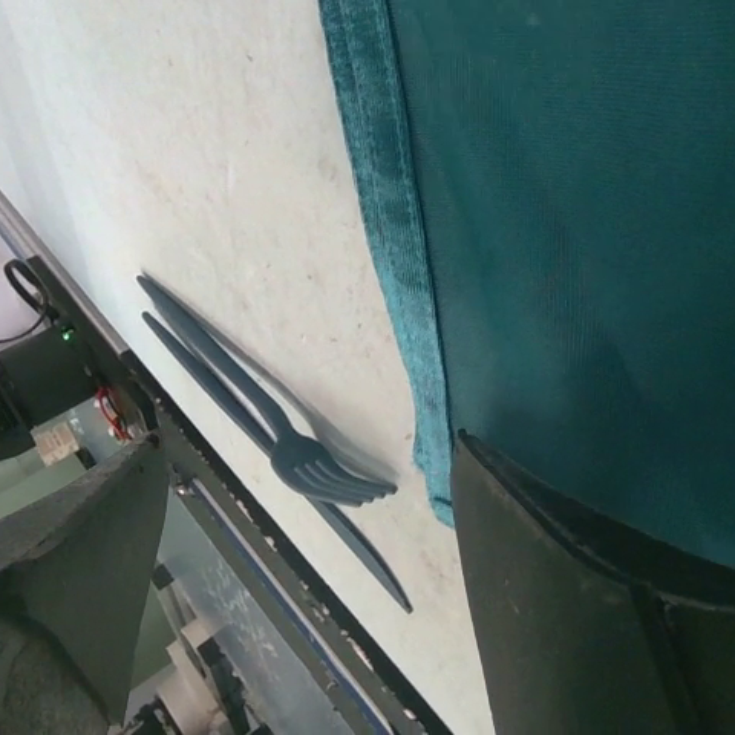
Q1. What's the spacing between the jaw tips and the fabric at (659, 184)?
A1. Around 88 millimetres.

